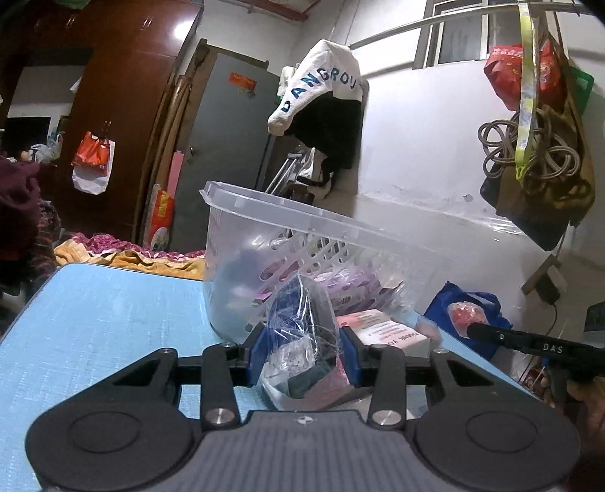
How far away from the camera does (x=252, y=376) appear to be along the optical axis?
102 mm

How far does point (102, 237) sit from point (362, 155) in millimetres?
1279

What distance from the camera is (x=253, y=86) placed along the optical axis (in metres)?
2.294

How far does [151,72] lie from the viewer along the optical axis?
1595 mm

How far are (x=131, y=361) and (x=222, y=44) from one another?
3.201 metres

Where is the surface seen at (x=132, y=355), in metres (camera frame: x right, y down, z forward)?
(-0.131, 0.067, 0.179)

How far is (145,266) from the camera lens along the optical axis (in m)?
0.947

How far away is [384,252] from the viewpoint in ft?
0.844

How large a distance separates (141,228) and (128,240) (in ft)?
0.700

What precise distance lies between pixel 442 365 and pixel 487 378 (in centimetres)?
1.8

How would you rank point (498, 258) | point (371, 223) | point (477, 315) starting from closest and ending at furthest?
point (477, 315), point (498, 258), point (371, 223)

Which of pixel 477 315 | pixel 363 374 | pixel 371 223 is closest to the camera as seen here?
pixel 363 374

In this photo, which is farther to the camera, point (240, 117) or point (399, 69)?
point (240, 117)

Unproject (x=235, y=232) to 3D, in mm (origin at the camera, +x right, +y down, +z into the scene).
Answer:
(-53, -28, 216)

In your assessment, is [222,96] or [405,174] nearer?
[405,174]

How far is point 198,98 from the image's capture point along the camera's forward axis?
215.2 centimetres

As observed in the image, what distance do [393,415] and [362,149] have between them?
144.9 cm

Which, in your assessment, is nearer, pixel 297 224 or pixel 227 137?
pixel 297 224

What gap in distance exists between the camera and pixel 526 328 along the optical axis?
58.3cm

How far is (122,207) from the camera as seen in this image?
6.224ft

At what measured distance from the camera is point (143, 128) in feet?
5.775

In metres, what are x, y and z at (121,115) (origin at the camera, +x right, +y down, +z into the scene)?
(-1.427, -1.201, 1.630)

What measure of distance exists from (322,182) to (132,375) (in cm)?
144.5
